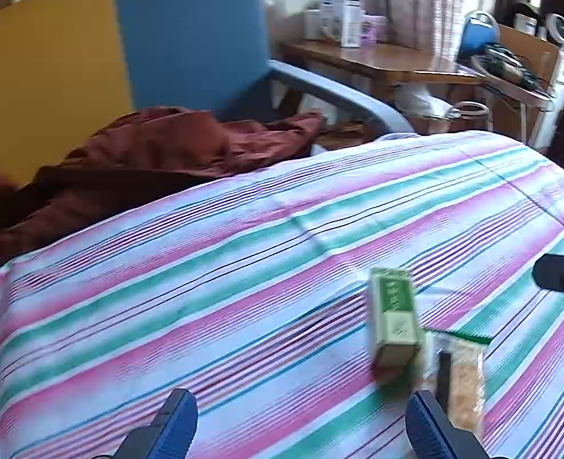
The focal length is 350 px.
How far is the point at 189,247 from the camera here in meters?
0.315

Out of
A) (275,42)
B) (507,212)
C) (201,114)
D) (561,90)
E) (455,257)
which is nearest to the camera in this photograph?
(455,257)

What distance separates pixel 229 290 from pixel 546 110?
188.2cm

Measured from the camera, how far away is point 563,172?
508 mm

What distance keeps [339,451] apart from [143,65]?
2.781 ft

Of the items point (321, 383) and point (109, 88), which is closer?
point (321, 383)

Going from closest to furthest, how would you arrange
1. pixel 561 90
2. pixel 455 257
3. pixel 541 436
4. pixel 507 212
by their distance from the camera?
1. pixel 541 436
2. pixel 455 257
3. pixel 507 212
4. pixel 561 90

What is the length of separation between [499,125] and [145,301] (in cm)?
204.4

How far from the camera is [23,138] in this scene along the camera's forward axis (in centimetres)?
63.9

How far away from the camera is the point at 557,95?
4.881 feet

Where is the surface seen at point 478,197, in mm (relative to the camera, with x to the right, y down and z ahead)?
(246, -50, 398)

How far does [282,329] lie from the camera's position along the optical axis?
0.804ft

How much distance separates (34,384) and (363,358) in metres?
0.248

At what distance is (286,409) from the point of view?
7.73 inches

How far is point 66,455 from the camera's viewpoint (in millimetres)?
159

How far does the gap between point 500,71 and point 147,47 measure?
147.4cm

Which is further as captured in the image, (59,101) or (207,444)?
(59,101)

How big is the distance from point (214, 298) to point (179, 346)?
4.9cm

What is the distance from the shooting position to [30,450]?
158 millimetres

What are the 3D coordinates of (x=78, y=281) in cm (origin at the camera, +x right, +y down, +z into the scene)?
(-18.6, 3.9, 28.1)

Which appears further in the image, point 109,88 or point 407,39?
point 407,39

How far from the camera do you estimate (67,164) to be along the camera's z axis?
0.419 m

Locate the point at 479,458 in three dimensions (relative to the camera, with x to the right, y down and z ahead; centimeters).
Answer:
(5.1, 5.6, 6.6)
